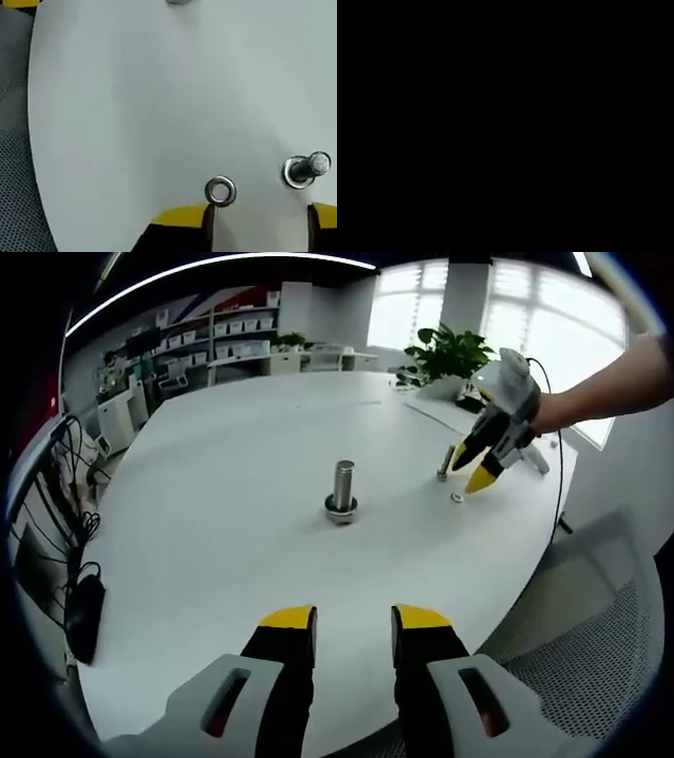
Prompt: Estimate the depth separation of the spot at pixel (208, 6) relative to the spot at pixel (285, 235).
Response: Roughly 65 mm.

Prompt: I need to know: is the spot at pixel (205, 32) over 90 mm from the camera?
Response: Yes.

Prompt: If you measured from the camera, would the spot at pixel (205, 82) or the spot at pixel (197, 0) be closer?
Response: The spot at pixel (205, 82).

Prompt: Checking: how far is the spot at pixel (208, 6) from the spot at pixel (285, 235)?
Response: Roughly 188 mm.

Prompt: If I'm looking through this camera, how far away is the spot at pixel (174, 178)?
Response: Roughly 156 mm.

